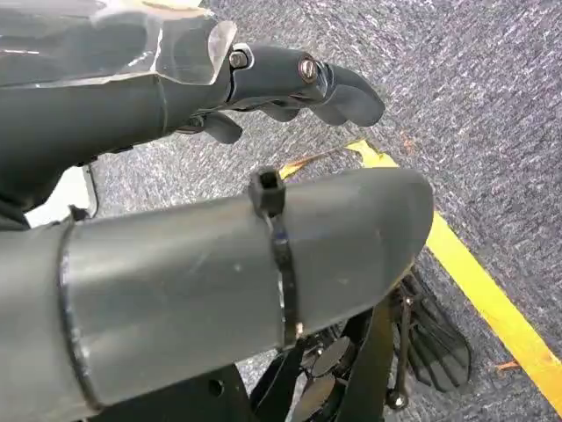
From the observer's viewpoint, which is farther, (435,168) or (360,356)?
(435,168)

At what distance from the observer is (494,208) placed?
512 mm

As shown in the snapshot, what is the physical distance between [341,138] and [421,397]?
1.449 feet

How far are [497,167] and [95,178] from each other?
122.3 centimetres

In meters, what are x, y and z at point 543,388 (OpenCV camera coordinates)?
(0.331, 0.224, 0.463)

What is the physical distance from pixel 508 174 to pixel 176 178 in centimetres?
75.7

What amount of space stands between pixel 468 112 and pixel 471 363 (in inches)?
14.06

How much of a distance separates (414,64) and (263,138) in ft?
1.092

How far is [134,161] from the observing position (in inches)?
44.72

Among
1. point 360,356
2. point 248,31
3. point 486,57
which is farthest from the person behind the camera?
point 248,31

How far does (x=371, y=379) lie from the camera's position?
1.183 feet

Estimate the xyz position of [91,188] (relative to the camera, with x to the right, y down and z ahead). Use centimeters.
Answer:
(-64.2, -7.6, 128.3)

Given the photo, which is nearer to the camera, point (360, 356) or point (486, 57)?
point (360, 356)

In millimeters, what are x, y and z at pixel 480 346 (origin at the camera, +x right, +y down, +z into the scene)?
(277, 188, 511)

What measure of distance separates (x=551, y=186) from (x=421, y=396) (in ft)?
1.148

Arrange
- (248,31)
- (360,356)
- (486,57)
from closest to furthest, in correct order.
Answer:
1. (360,356)
2. (486,57)
3. (248,31)

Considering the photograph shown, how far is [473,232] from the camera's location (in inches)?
20.80

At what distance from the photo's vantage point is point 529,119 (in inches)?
19.29

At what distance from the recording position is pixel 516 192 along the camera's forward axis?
495 millimetres

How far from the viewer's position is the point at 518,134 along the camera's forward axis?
49.8cm

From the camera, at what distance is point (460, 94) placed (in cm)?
54.9

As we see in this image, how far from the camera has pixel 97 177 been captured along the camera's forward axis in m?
1.292

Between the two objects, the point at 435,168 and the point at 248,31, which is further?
the point at 248,31
